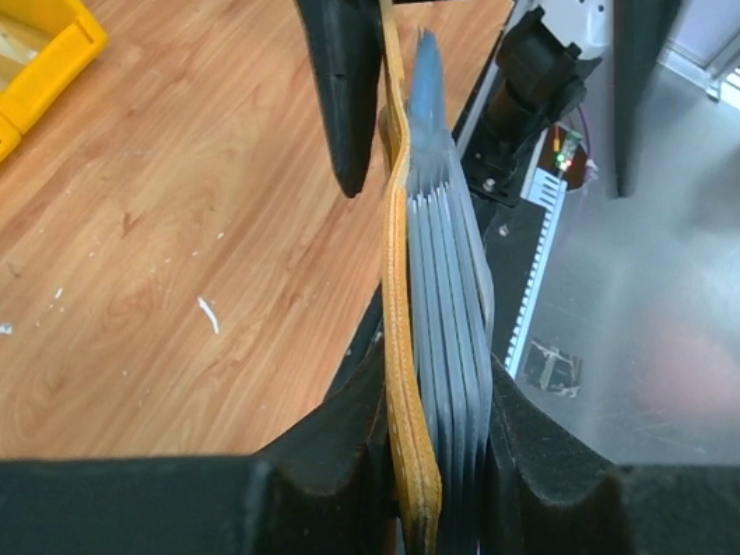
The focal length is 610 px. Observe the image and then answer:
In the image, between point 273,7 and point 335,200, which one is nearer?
point 335,200

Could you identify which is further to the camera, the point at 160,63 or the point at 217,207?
the point at 160,63

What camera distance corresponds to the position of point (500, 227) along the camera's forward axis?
597mm

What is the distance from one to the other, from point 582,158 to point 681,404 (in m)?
0.290

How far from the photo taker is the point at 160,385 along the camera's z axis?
1.522 ft

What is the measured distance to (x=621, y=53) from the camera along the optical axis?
0.447 ft

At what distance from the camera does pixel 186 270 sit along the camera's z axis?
1.661 feet

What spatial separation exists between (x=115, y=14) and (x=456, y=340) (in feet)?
2.004

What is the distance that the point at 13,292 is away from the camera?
0.469 metres

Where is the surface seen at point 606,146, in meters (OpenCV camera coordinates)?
(0.279, -0.155, 0.685)

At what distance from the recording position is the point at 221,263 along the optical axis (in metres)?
0.515

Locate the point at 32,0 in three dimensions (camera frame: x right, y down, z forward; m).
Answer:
(-0.273, -0.226, 0.530)

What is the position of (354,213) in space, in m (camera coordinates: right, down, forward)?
(-0.013, -0.059, 0.566)

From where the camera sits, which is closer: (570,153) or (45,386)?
(45,386)

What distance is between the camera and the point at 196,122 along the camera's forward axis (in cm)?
56.7

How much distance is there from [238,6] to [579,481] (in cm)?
66.3

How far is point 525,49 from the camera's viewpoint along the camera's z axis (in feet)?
1.740

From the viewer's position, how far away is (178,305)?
1.616ft

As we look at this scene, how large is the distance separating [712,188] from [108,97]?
2.198 ft

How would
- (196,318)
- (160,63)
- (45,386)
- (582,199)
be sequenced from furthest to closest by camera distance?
(582,199)
(160,63)
(196,318)
(45,386)

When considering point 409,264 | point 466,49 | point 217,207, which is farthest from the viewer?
point 466,49

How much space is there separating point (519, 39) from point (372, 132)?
417 mm

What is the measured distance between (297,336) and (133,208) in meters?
0.169
